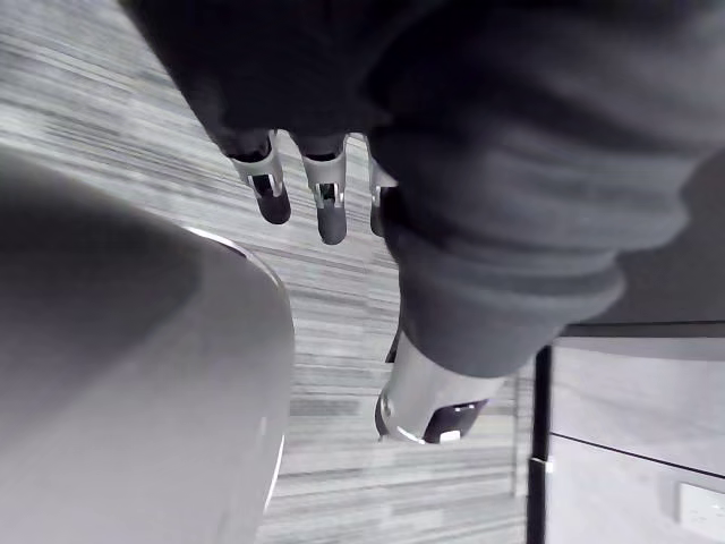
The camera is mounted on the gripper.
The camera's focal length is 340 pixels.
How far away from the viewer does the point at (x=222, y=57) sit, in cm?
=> The camera is 7.1 centimetres from the point at (x=222, y=57).
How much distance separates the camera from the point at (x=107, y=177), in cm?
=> Somewhere near 52.0 centimetres.
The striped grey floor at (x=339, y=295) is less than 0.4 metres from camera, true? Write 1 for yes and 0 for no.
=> 0
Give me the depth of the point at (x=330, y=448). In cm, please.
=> 64.9 centimetres from the camera.
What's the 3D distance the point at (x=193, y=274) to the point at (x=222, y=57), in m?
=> Around 0.092 metres, point to point.
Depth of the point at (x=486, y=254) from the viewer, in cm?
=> Close to 6.2 centimetres.
